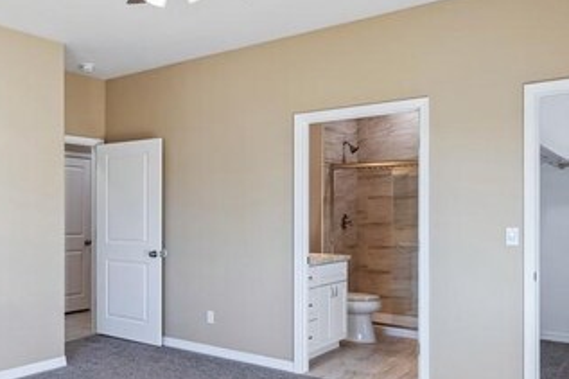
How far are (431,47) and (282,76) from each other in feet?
3.88

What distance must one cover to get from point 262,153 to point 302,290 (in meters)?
1.17

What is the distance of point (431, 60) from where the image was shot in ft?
13.7

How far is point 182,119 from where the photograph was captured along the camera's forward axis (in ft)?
17.5

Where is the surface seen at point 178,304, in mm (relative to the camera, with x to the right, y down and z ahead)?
(-1008, 1084, 5296)

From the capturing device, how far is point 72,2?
370 centimetres

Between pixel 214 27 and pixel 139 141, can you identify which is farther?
pixel 139 141

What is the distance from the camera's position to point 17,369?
161 inches

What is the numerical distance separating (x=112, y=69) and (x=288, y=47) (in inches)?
72.0

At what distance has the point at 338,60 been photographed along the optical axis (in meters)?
4.55

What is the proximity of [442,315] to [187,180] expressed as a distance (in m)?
2.47

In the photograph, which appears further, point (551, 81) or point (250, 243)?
point (250, 243)

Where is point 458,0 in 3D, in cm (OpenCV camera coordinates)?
(111, -124, 408)

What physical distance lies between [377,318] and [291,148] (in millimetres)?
2618

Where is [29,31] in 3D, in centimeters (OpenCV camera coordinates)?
(-199, -124, 423)

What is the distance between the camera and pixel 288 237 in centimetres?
472

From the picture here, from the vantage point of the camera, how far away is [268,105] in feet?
15.9

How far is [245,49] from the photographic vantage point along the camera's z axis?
4.99 m

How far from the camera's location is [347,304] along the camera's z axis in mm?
5751

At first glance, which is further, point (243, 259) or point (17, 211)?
point (243, 259)

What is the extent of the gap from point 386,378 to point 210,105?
271 centimetres
